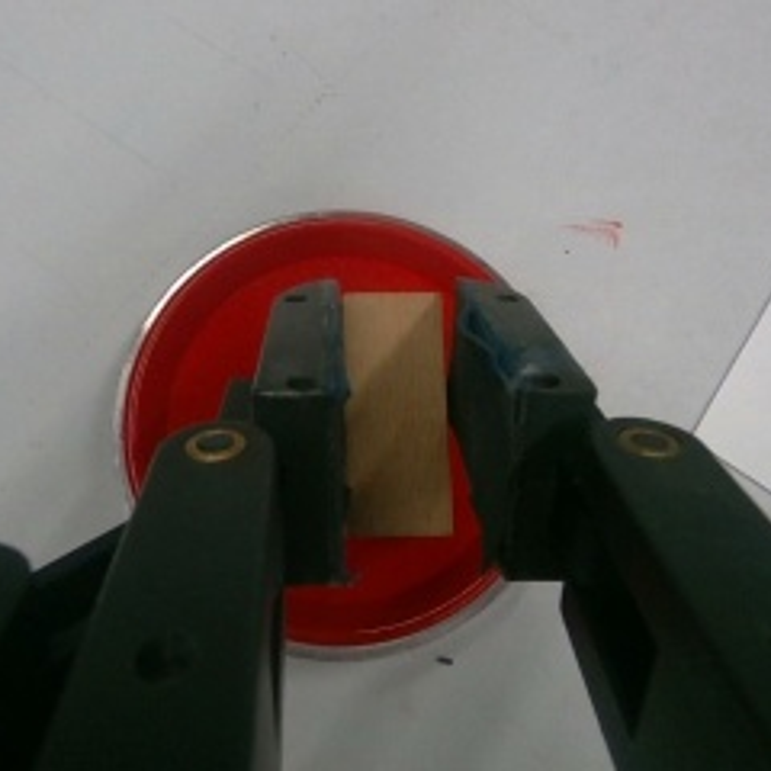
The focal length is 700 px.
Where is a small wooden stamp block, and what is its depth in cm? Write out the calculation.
Location: (396, 422)
Edges: (393, 292), (400, 536)
Apparent size = √((400 - 393)² + (536 - 292)²) = 244 px
Real size ≈ 3.2 cm
Depth = focal length × real size / apparent size = 700 × 3.2 / 244 = 9.2 cm
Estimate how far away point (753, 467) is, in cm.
13.7
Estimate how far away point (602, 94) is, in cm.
15.2
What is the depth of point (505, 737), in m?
0.126
